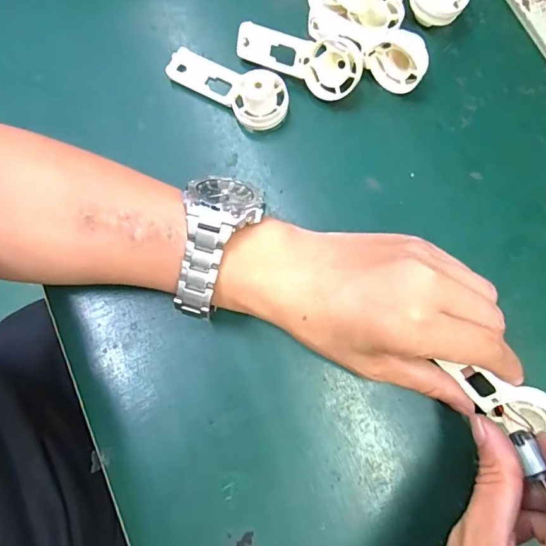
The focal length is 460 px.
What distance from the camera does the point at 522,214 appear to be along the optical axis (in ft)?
1.04

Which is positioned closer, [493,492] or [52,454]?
[493,492]

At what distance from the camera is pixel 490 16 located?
35.4cm

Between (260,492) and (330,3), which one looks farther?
(330,3)

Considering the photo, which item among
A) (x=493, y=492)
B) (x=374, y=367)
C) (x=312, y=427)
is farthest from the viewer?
(x=312, y=427)

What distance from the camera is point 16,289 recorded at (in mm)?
514

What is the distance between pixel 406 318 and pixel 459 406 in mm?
85

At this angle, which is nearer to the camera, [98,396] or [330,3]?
[98,396]

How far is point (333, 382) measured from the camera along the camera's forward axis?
0.953ft

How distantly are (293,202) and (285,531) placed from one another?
0.689 feet

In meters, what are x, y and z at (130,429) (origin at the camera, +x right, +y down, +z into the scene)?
(-0.090, 0.099, 0.293)

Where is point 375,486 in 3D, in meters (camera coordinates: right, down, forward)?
(0.063, 0.131, 0.282)

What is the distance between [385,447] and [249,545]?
0.10 m

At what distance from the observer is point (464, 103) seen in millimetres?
333

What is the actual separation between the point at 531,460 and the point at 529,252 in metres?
0.14

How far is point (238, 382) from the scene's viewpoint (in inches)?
11.69

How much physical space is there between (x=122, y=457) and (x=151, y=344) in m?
0.07

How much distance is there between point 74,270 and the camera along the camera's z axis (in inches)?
11.03

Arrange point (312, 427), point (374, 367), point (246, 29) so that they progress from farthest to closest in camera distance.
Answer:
point (246, 29) → point (312, 427) → point (374, 367)

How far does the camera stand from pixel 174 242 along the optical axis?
10.37 inches

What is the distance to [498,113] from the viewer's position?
1.092 ft

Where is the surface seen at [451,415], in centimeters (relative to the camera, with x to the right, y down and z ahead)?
(11.1, 8.8, 28.5)

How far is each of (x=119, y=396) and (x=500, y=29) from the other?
385mm
